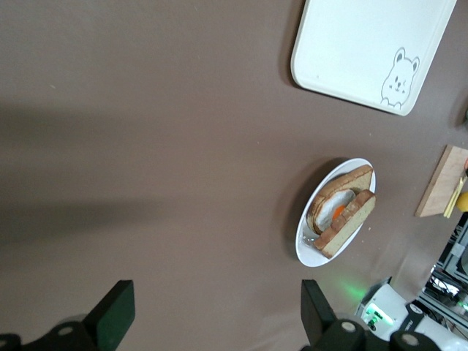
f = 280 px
For alignment with the white plate at [311, 257], the direction of travel is right.
The distance separating the fried egg from the fingertips is 36 cm.
The distance from the camera to the white plate at [311, 257] comes out to 53 cm.
